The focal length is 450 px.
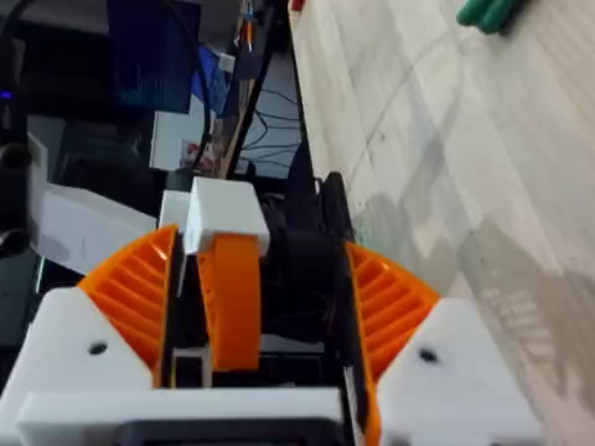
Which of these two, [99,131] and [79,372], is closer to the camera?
[79,372]

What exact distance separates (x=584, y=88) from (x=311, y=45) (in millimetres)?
485

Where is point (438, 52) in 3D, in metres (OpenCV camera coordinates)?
(0.109, -0.134, 0.362)

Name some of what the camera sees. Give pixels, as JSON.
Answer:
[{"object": "white block", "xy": [221, 212]}]

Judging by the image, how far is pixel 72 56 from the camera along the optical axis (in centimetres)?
326.8

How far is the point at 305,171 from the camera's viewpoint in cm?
199.8

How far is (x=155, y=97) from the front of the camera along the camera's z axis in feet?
6.072

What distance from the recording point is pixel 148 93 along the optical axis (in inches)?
72.11

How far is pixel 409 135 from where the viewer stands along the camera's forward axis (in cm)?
38.7

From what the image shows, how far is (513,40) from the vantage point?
28.8 cm

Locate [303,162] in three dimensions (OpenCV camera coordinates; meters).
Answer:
(0.022, -0.270, 2.037)

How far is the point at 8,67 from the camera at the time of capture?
27.1 centimetres

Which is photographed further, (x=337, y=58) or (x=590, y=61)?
(x=337, y=58)

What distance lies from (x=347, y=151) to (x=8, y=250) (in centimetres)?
34.3

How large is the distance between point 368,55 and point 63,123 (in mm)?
3422

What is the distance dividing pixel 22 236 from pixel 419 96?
322 mm

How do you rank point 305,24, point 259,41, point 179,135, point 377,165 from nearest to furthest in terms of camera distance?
point 377,165 → point 305,24 → point 259,41 → point 179,135

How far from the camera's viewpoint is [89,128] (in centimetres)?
336.8
